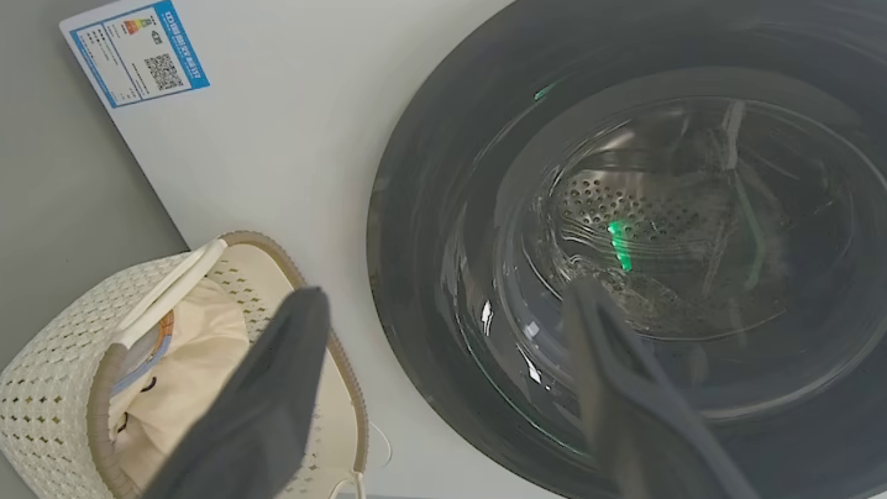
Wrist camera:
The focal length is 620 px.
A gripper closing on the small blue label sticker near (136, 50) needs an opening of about 6.2 cm.
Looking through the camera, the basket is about 34.7 cm away.
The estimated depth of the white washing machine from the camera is 36.8 cm.
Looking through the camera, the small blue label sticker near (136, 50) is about 44.5 cm away.
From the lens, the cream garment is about 42.6 cm away.
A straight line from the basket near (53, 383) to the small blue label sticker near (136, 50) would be 23.4 cm long.
